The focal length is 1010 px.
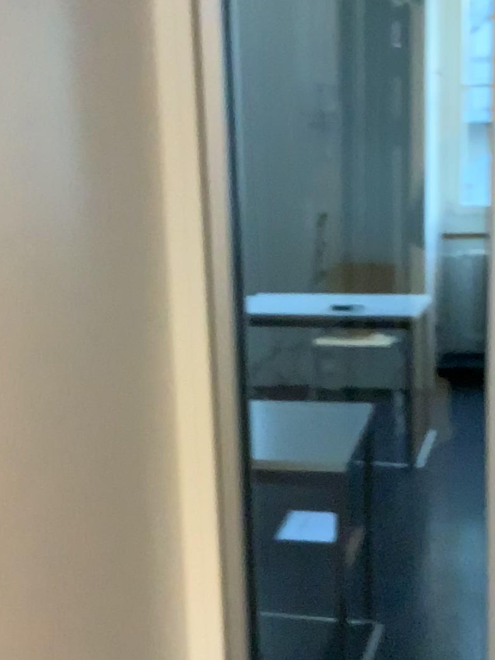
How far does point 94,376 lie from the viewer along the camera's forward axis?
53.9 inches

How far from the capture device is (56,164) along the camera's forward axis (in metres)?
1.25

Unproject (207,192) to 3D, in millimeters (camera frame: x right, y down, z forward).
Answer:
(-63, -218, 1617)

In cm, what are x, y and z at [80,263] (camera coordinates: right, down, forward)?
(-22, -9, 132)

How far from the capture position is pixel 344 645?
3128 mm

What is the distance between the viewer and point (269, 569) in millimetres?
3651

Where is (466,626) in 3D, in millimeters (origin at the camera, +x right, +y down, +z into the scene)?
(705, 953, 3229)

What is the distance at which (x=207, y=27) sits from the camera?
5.16 feet

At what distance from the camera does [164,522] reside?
1.66 meters

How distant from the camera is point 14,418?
1.15 m

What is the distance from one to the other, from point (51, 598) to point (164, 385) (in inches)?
18.4

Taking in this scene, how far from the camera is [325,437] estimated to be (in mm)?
3034

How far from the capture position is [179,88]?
1.57 meters
